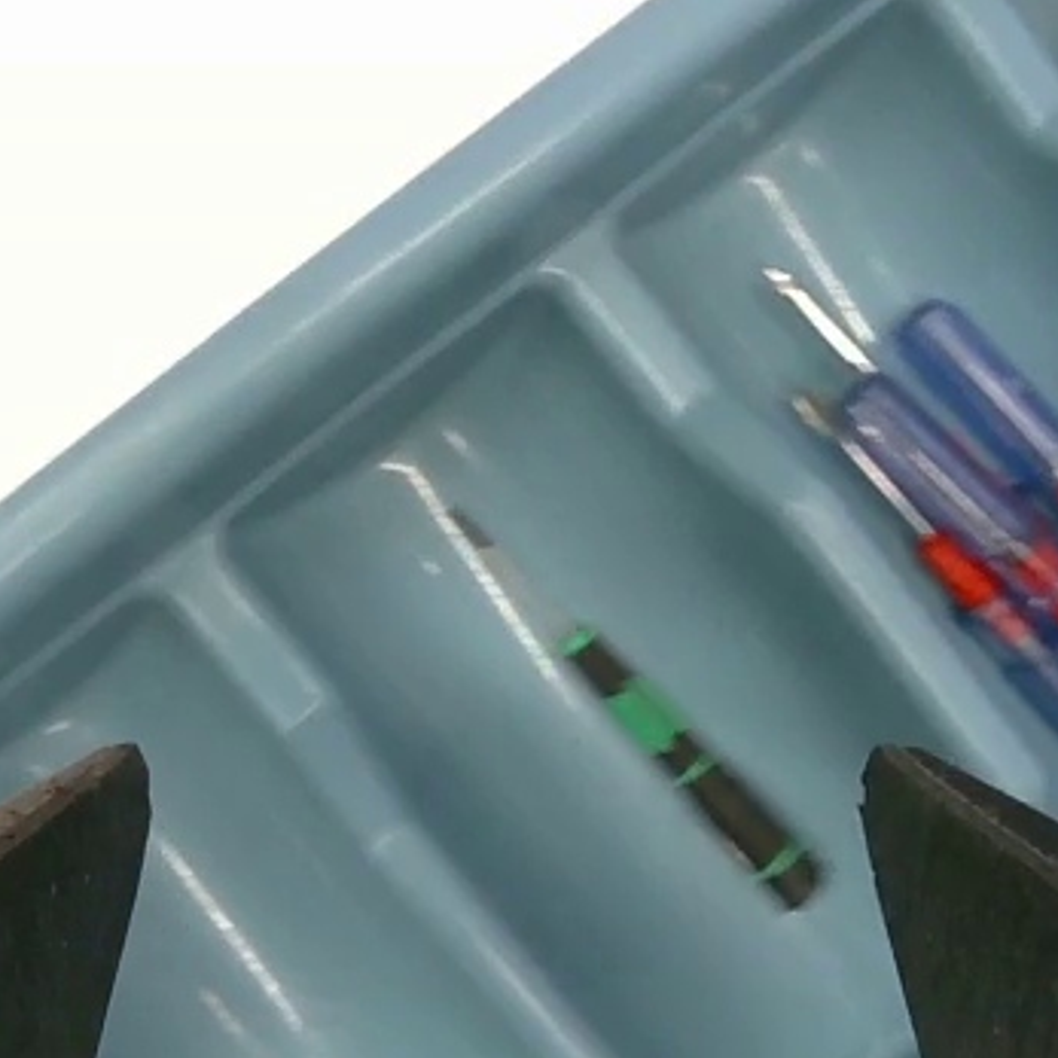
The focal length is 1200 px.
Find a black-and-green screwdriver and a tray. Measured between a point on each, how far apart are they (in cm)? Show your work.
Black-and-green screwdriver: pixel (769, 855), depth ≈ 33.2 cm
Tray: pixel (431, 855), depth ≈ 26.8 cm
Difference in the image plane ≈ 9.0 cm
Depth difference = 33.2 - 26.8 = 6.4 cm
Total distance = √(difference in the image plane² + depth difference²) = √(9.0² + 6.4²) = 11.0 cm
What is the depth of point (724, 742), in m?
0.33
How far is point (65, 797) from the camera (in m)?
0.12
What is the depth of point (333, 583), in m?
0.32
